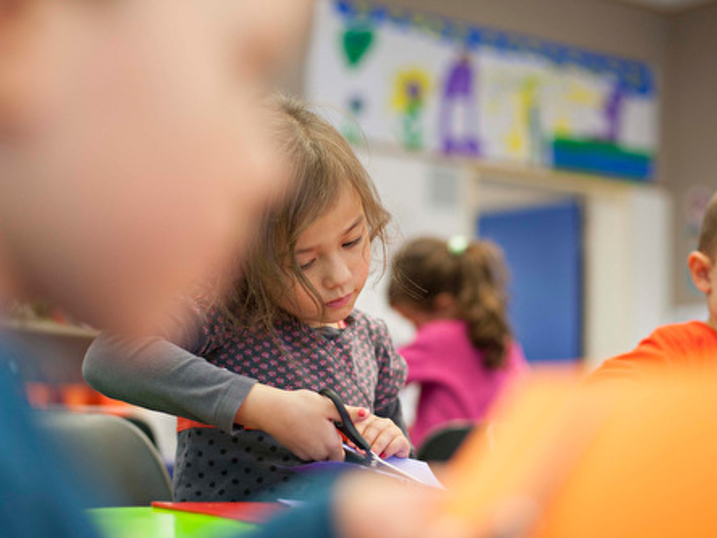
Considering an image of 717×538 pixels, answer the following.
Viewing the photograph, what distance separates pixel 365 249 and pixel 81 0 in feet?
2.41

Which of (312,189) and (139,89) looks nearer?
(139,89)

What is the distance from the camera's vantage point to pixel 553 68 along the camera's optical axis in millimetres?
5324

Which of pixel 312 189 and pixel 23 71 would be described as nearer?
pixel 23 71

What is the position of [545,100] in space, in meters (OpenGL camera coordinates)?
(1.02, 0.92, -5.27)

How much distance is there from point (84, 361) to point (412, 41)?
411 centimetres

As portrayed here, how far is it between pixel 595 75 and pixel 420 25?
3.85 ft

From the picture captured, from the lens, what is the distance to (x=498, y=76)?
5120 millimetres

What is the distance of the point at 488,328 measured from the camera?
8.28 feet

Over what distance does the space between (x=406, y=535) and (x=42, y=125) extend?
0.18 meters

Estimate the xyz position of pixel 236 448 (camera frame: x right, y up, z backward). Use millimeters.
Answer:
(-127, -187, -1002)

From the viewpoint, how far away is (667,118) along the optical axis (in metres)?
5.76

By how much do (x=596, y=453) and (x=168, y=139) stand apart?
0.60 feet

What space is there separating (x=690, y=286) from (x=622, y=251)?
0.43m

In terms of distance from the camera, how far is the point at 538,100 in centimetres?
525

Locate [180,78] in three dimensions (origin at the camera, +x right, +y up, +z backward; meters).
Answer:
(-0.06, 0.07, -0.35)

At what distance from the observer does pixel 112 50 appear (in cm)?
34

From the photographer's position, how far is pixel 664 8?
227 inches

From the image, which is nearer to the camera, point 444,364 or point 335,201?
point 335,201

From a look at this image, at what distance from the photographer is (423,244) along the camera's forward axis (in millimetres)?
2725

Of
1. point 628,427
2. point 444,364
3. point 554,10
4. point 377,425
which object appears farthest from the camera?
point 554,10

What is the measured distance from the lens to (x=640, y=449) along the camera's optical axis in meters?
0.31

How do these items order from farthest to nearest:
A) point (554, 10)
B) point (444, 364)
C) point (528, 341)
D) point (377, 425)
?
point (528, 341)
point (554, 10)
point (444, 364)
point (377, 425)
